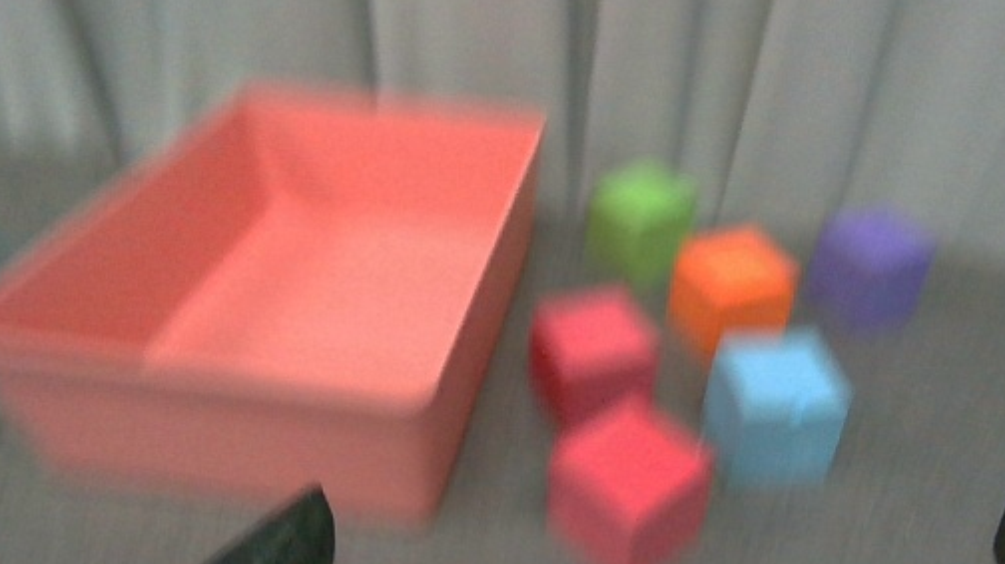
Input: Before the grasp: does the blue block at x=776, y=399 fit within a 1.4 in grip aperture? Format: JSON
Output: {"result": false}
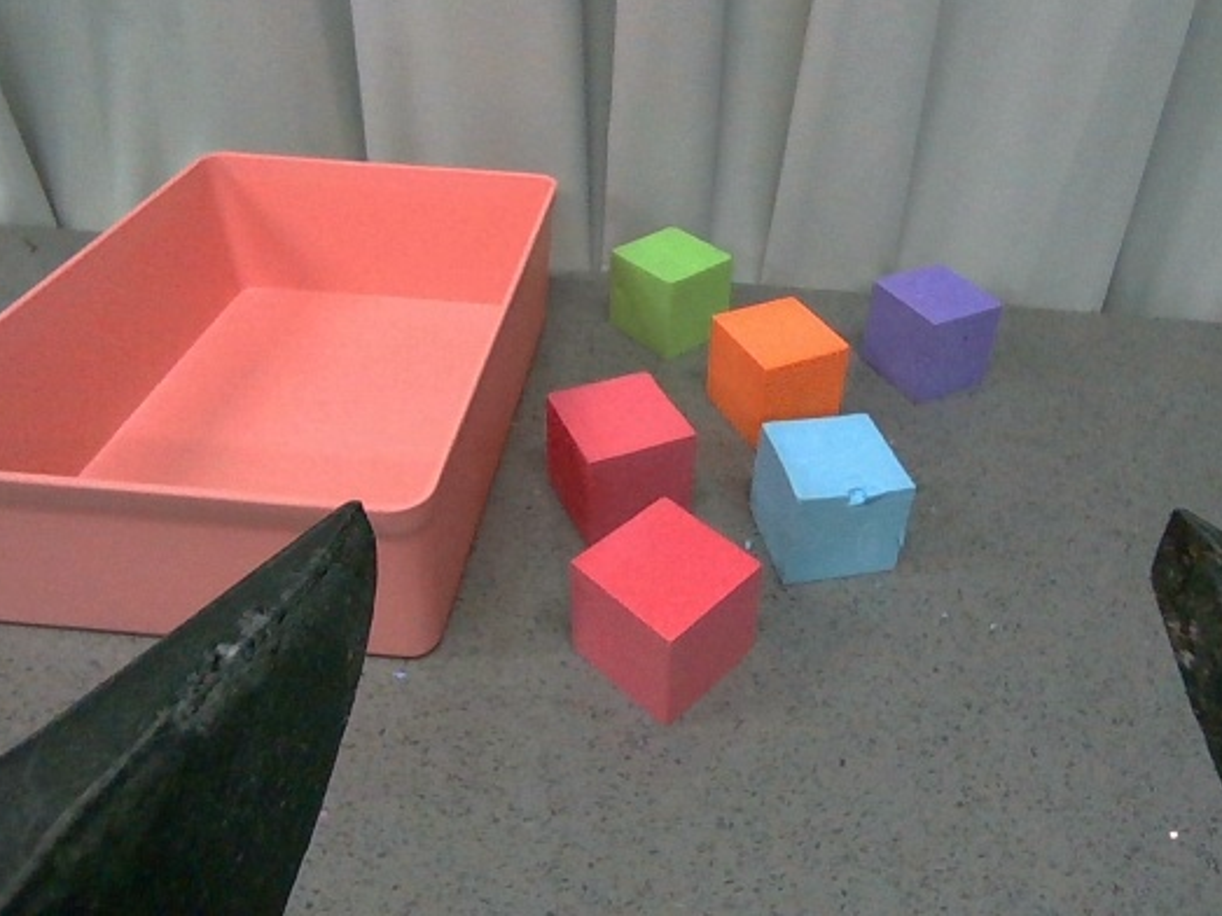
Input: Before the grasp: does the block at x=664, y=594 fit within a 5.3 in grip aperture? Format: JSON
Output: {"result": true}
